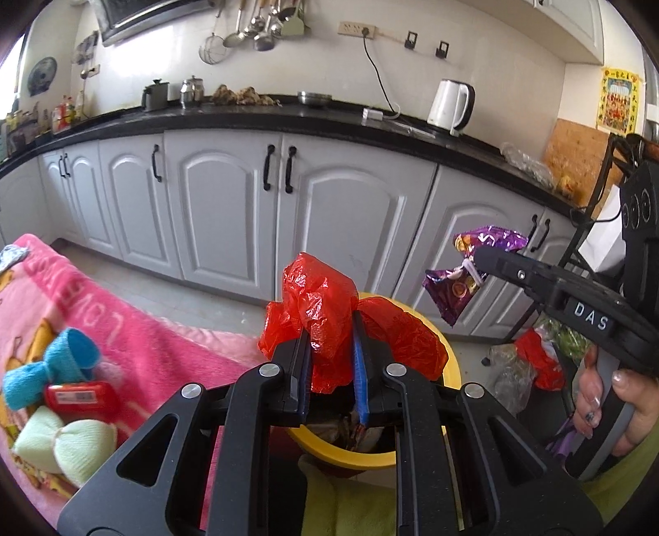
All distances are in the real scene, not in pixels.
point-to-point distance the spot at [433, 235]–the spot at [344, 136]: 36.2 cm
greater camera distance (the spot at [434, 171], the spot at [348, 338]): the spot at [434, 171]
distance between the spot at [223, 294] and the spot at [417, 266]: 74.7 cm
range to the spot at [433, 235]: 67.2 cm
farther from camera (the spot at [417, 266] vs the spot at [223, 294]): the spot at [223, 294]
more distant of the spot at [344, 136] / the spot at [181, 378]: the spot at [344, 136]
estimated 3D distance, the spot at [348, 338] to the spot at [434, 171]: 58.8 cm
